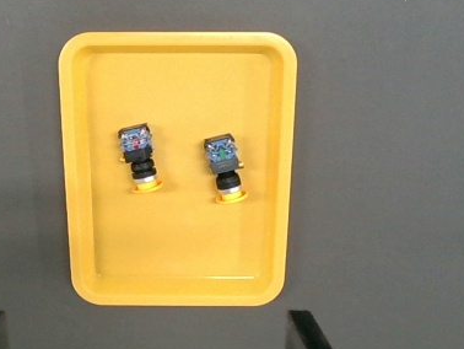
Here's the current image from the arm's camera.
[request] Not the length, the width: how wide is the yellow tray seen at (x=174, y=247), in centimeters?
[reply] about 26 cm
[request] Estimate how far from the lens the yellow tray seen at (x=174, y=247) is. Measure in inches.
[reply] about 24 in
